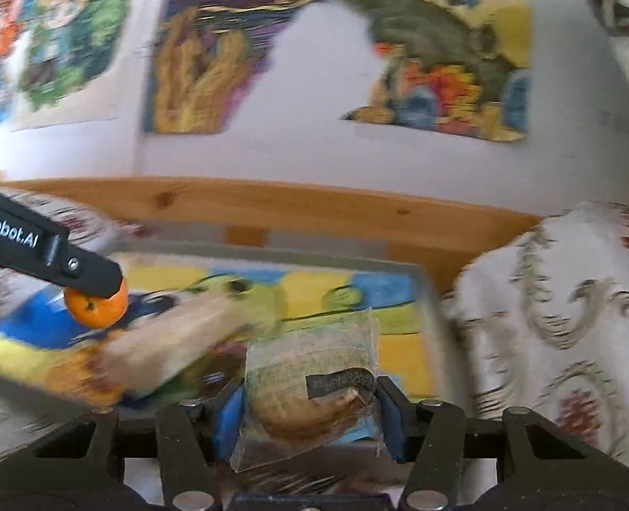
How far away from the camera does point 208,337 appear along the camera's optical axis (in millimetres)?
285

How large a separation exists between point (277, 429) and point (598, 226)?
31.4 centimetres

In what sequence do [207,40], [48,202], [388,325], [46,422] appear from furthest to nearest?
[207,40], [48,202], [388,325], [46,422]

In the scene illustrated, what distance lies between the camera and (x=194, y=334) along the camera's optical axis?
0.888 feet

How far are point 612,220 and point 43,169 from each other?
788 mm

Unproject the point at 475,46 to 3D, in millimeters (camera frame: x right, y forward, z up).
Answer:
(211, 445, 282)

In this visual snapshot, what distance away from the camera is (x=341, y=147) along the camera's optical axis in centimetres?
49.8

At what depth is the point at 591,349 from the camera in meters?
0.201

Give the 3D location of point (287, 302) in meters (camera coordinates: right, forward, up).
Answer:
(-0.026, 0.381, -0.045)

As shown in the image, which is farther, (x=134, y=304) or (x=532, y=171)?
(x=532, y=171)

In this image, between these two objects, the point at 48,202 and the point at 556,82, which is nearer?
the point at 48,202

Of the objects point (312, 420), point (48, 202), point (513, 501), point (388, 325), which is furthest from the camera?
point (48, 202)

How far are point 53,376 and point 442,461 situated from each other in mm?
277

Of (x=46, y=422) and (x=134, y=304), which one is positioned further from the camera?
(x=134, y=304)

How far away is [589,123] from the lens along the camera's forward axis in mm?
438

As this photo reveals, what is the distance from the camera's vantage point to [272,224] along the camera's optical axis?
1.500ft

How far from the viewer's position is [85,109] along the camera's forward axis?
0.535 meters

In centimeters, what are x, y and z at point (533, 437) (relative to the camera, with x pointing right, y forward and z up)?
(5.0, 7.4, -4.0)

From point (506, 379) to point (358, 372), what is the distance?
155mm

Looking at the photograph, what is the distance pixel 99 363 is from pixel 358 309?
23.4 centimetres

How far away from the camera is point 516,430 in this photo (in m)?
0.074

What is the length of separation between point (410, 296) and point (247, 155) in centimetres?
28.4

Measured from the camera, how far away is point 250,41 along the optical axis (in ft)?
1.600
